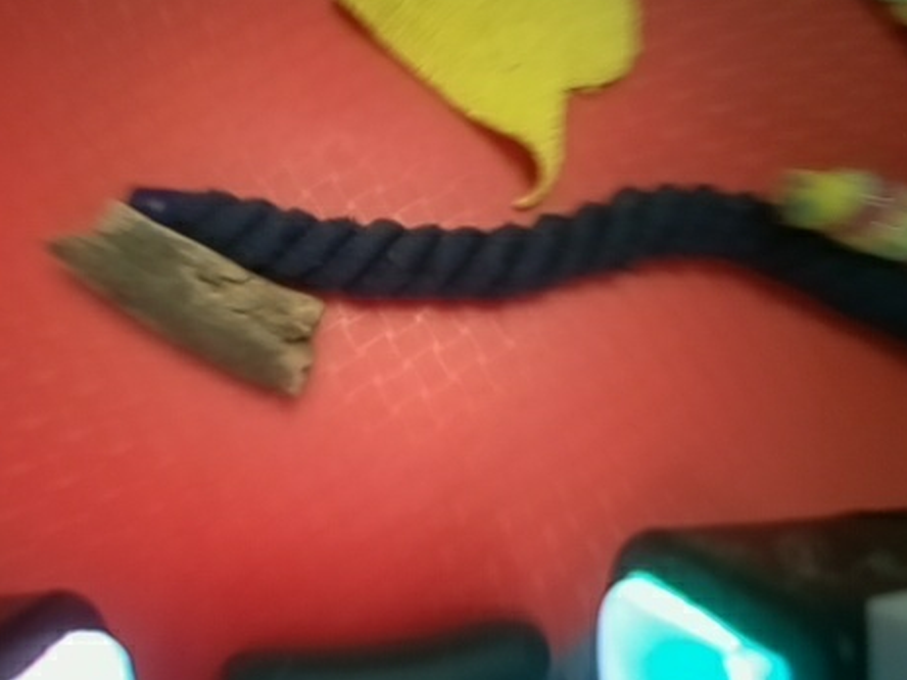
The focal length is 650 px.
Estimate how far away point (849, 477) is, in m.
0.168
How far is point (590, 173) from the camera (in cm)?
17.1
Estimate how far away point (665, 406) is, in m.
0.166
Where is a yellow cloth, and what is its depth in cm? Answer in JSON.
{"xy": [512, 16], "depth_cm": 17.3}
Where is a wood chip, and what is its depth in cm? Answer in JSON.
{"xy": [251, 326], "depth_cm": 15.1}
